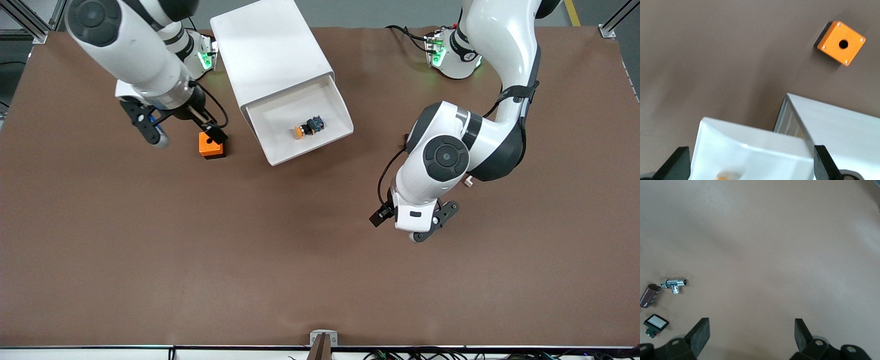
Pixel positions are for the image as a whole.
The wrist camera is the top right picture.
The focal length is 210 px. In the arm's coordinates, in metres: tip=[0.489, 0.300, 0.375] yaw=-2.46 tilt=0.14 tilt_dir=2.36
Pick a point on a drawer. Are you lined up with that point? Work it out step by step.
Drawer: at (753, 150)
Going straight down, the gripper lands at: (757, 58)
Offset right in the picture ≈ -0.004 m
Offset up in the picture ≈ -0.073 m
Picture right, in the arm's axes = (cos(yaw), sin(yaw)) = (cos(-2.46), sin(-2.46)) = (-0.777, -0.630)
Picture up, in the arm's axes = (-sin(yaw), cos(yaw)) = (0.630, -0.777)
Move = offset right × picture right + offset up × picture up = -0.004 × (-0.777, -0.630) + (-0.073) × (0.630, -0.777) = (-0.043, 0.059) m
Goal = tip + move = (0.489, 0.300) + (-0.043, 0.059) = (0.446, 0.359) m
Length of the move = √((-0.043)² + 0.059²) = 0.073 m
Lined up (within 0.02 m)? 0.073 ≥ 0.02, so no
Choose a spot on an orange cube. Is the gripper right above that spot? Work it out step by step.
Orange cube: at (842, 43)
Going straight down, the gripper lands at: (757, 58)
Offset right in the picture ≈ 0.193 m
Offset up in the picture ≈ 0.042 m
Picture right, in the arm's axes = (cos(yaw), sin(yaw)) = (cos(-2.46), sin(-2.46)) = (-0.777, -0.630)
Picture up, in the arm's axes = (-sin(yaw), cos(yaw)) = (0.630, -0.777)
Move = offset right × picture right + offset up × picture up = 0.193 × (-0.777, -0.630) + 0.042 × (0.630, -0.777) = (-0.124, -0.154) m
Goal = tip + move = (0.489, 0.300) + (-0.124, -0.154) = (0.365, 0.146) m
Length of the move = √((-0.124)² + (-0.154)²) = 0.198 m
Lined up (within 0.02 m)? 0.198 ≥ 0.02, so no
